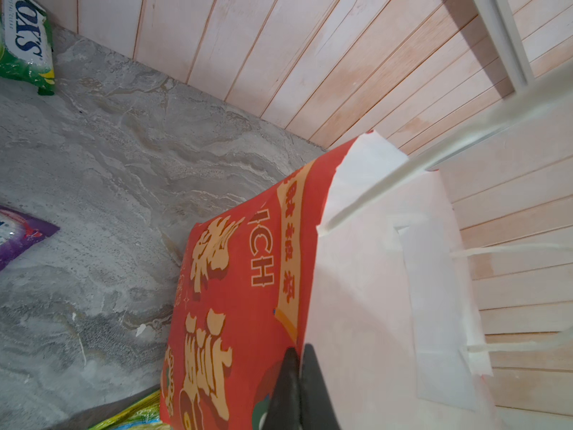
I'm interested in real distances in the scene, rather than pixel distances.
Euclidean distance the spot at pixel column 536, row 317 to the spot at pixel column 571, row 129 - 37.9 cm
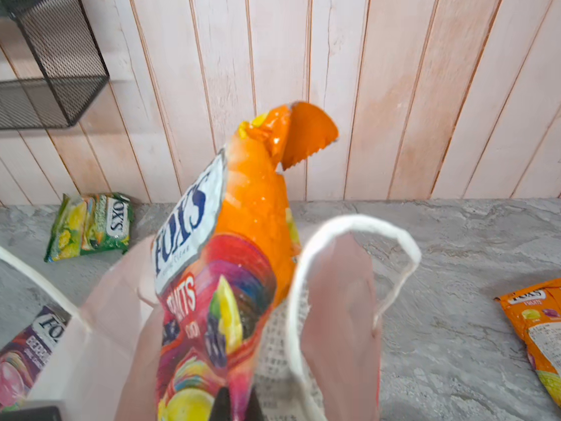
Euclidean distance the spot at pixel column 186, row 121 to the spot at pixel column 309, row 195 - 23.9 cm
